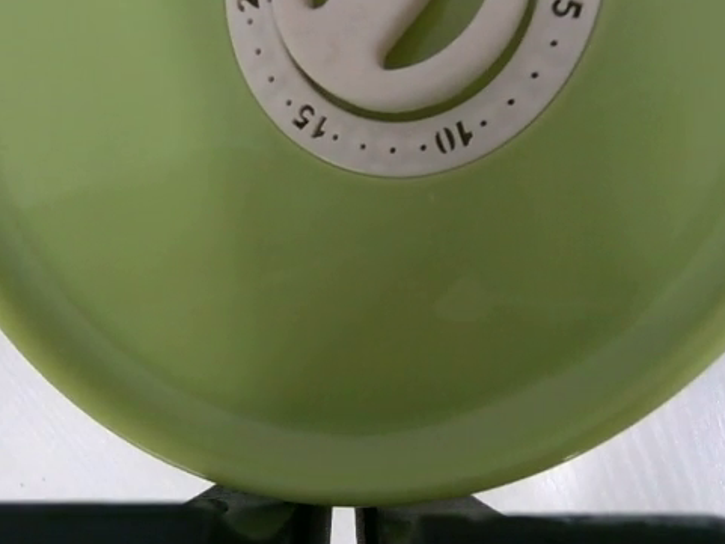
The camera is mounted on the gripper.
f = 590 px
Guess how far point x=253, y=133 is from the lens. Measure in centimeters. 10.6cm
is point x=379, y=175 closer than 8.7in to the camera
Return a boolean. true
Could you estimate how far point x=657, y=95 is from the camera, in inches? 3.3in
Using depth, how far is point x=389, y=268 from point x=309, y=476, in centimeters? 3.7cm
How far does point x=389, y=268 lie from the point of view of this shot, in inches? 3.8in
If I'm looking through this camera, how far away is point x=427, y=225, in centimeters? 9.7cm
